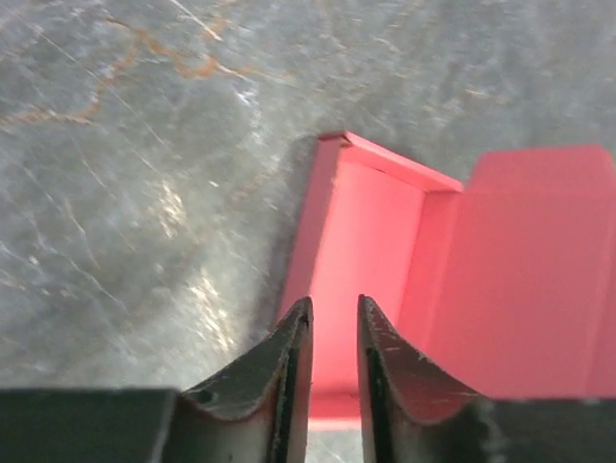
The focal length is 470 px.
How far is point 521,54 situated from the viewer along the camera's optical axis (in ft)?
0.989

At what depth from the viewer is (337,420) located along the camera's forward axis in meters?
0.210

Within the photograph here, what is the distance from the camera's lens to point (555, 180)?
0.657ft

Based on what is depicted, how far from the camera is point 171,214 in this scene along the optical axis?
0.185 metres

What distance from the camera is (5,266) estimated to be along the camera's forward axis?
15.7cm

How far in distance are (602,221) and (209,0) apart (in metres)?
0.179

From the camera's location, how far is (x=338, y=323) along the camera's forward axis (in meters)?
0.233

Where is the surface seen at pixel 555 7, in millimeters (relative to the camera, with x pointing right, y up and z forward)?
(174, 158, 319)

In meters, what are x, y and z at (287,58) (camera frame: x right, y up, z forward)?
(-0.009, 0.075, 0.207)

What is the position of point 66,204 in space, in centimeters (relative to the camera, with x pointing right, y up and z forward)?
(-8.3, 0.9, 16.5)

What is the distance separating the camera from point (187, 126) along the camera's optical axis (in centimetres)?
18.6

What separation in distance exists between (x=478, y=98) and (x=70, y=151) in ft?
0.739

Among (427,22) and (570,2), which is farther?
(570,2)

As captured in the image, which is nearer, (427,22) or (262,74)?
(262,74)

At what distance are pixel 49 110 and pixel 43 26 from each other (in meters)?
0.026

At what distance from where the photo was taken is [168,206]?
18.4cm

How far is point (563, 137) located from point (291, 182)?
241 millimetres

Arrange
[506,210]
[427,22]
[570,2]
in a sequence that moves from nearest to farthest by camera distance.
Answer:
[506,210]
[427,22]
[570,2]

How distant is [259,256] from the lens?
20.8 cm

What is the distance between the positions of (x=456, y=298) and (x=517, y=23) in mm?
191

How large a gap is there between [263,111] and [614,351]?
17.0 centimetres

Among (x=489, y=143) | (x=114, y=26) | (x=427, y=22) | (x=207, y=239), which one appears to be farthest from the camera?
(x=489, y=143)
